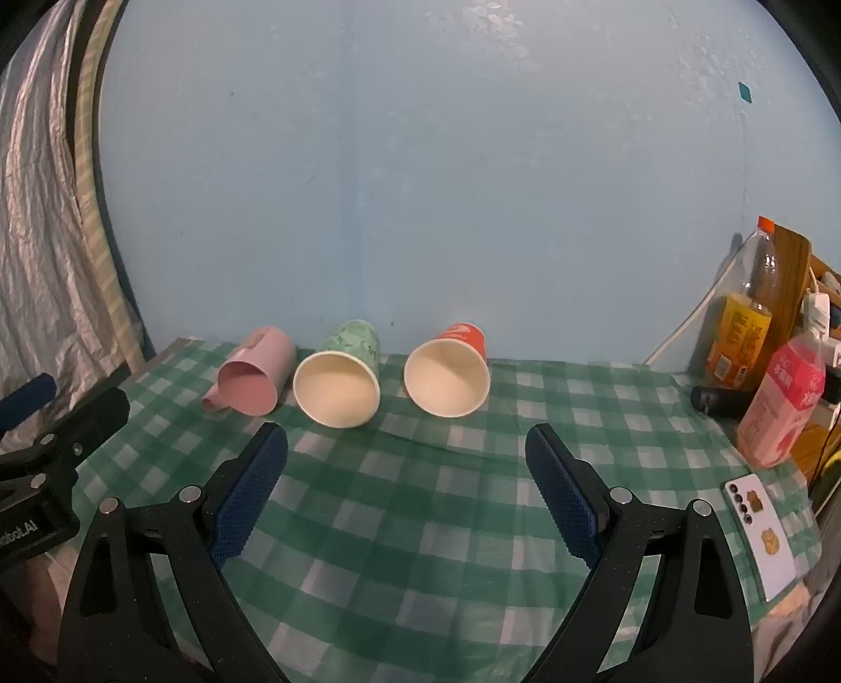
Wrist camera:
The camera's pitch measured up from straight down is 61°.
